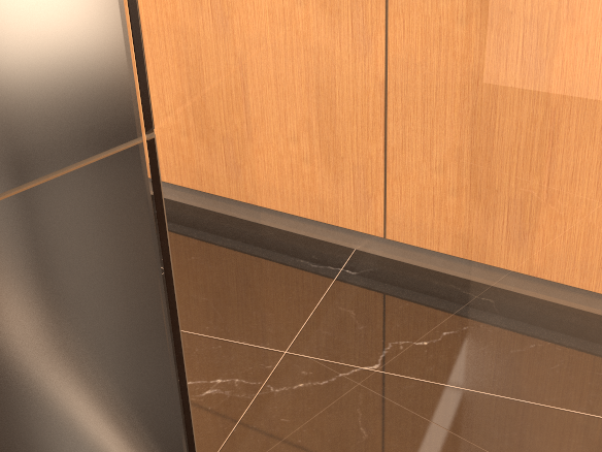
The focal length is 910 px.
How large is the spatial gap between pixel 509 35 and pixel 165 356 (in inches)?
36.8

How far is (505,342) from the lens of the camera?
130 cm

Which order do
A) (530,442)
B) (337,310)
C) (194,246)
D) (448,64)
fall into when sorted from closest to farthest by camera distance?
(448,64) < (530,442) < (337,310) < (194,246)

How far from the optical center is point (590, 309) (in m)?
1.21

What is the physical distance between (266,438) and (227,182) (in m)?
0.52

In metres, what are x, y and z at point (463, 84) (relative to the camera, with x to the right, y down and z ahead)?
(0.20, -0.18, 1.17)

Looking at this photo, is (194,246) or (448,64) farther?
(194,246)

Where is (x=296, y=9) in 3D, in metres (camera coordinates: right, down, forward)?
(-0.01, -0.29, 1.25)

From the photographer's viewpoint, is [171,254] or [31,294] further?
[171,254]

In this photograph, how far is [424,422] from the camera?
1.45 meters

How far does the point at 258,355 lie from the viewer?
63.1 inches

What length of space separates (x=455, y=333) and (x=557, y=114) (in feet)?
1.24

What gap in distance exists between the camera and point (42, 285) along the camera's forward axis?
1.47 m

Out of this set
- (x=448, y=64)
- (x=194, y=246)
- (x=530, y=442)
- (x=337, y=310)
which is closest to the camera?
(x=448, y=64)

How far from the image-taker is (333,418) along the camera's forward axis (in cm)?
157

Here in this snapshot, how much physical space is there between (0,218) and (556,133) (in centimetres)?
81

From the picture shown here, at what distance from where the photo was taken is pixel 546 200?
1.17 m

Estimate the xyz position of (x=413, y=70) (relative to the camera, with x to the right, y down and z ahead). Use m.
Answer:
(0.15, -0.20, 1.20)

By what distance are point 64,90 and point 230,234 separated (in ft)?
1.15

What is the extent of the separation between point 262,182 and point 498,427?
1.70 feet

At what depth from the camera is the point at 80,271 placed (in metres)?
1.52

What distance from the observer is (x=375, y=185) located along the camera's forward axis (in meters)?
1.31

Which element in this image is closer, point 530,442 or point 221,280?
point 530,442
